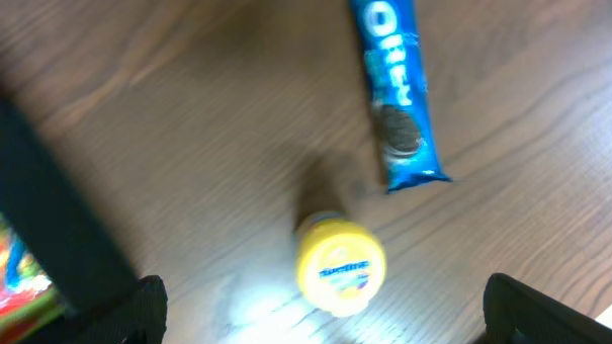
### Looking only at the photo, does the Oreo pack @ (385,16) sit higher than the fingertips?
yep

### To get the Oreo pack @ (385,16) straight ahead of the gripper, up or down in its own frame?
up

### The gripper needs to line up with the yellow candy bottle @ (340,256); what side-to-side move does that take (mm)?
right: 12 millimeters

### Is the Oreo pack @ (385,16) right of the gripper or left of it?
right

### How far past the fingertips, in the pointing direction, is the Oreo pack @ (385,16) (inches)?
9 inches

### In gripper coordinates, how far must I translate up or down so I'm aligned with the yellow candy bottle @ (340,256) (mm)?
down: 57 millimeters

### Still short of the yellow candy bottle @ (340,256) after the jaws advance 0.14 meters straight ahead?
nope

